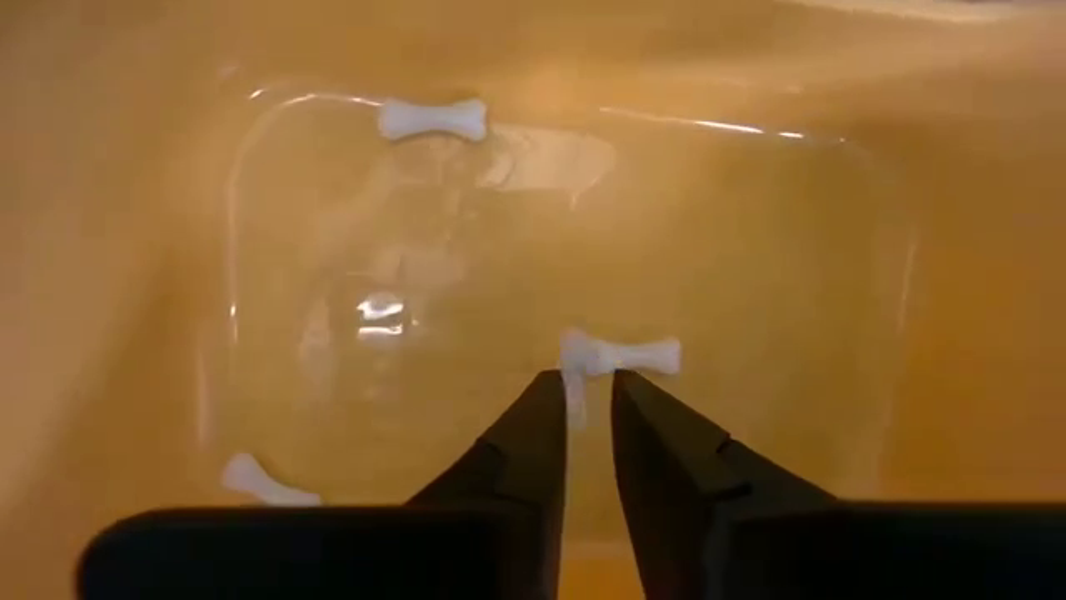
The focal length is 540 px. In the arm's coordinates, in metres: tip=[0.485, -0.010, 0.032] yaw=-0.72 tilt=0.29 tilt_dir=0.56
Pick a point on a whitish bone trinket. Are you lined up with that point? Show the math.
Whitish bone trinket: pixel (625, 354)
Spot straight below the gripper: (574, 361)
Gap right in the image ≈ 0.013 m
Gap up in the image ≈ 0.002 m
Image right, in the arm's axes = (cos(yaw), sin(yaw)) = (cos(-0.72), sin(-0.72)) = (0.752, -0.659)
Image up, in the arm's axes = (-sin(yaw), cos(yaw)) = (0.659, 0.752)
Move = gap right · image right + gap up · image up = 0.013 · (0.752, -0.659) + 0.002 · (0.659, 0.752) = (0.011, -0.007) m
New position = tip + move = (0.485, -0.010) + (0.011, -0.007) = (0.496, -0.017) m
Length of the move = √(0.011² + (-0.007)²) = 0.013 m
Lined up (within 0.02 m)? 0.013 < 0.02, so yes
